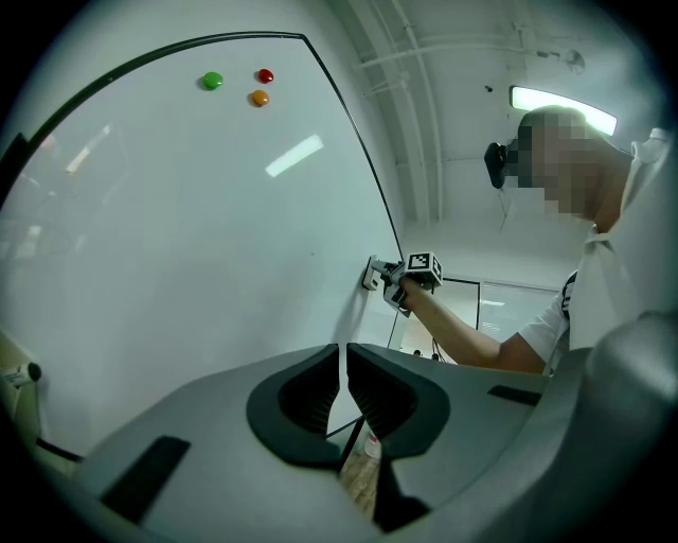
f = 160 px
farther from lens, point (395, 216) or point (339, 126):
point (395, 216)
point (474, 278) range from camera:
1.8m
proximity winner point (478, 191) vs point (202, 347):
point (202, 347)
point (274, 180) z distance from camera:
0.2m
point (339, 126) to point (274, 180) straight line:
0.3m
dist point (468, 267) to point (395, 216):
1.3m
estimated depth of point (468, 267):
1.9m
